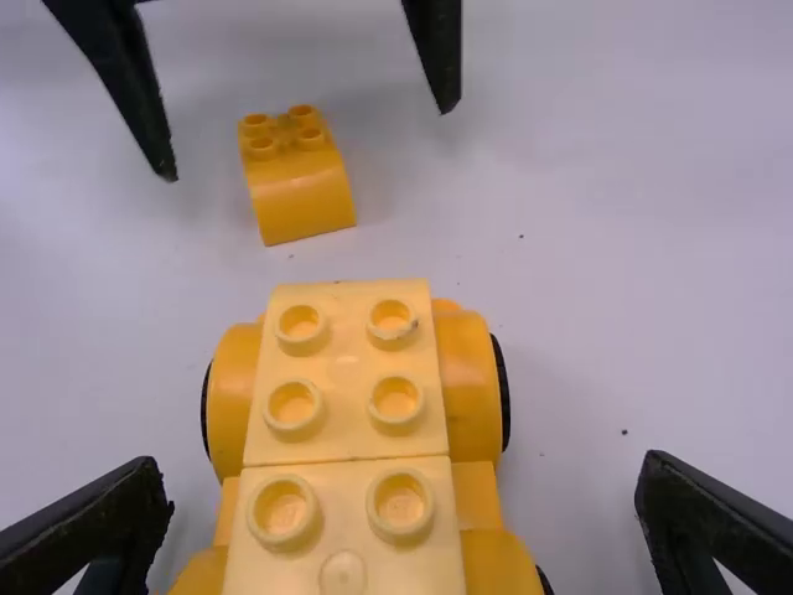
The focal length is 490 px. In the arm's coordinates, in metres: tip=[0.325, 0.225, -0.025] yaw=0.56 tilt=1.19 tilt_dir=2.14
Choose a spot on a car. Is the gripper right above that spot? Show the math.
Car: pixel (346, 409)
Spot straight below the gripper: (401, 481)
Offset right in the picture ≈ -0.009 m
Offset up in the picture ≈ 0.003 m
Picture right, in the arm's axes = (cos(yaw), sin(yaw)) = (cos(0.56), sin(0.56)) = (0.847, 0.531)
Picture up, in the arm's axes = (-sin(yaw), cos(yaw)) = (-0.531, 0.847)
Move = offset right × picture right + offset up × picture up = -0.009 × (0.847, 0.531) + 0.003 × (-0.531, 0.847) = (-0.009, -0.002) m
Goal = tip + move = (0.325, 0.225) + (-0.009, -0.002) = (0.316, 0.223) m
Length of the move = √((-0.009)² + (-0.002)²) = 0.009 m
Lined up (within 0.02 m)? 0.009 < 0.02, so yes
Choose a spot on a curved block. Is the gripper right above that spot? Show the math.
Curved block: pixel (296, 186)
Spot straight below the gripper: (401, 481)
Offset right in the picture ≈ -0.033 m
Offset up in the picture ≈ 0.095 m
Picture right, in the arm's axes = (cos(yaw), sin(yaw)) = (cos(0.56), sin(0.56)) = (0.847, 0.531)
Picture up, in the arm's axes = (-sin(yaw), cos(yaw)) = (-0.531, 0.847)
Move = offset right × picture right + offset up × picture up = -0.033 × (0.847, 0.531) + 0.095 × (-0.531, 0.847) = (-0.078, 0.063) m
Goal = tip + move = (0.325, 0.225) + (-0.078, 0.063) = (0.247, 0.288) m
Length of the move = √((-0.078)² + 0.063²) = 0.100 m
Lined up (within 0.02 m)? 0.100 ≥ 0.02, so no
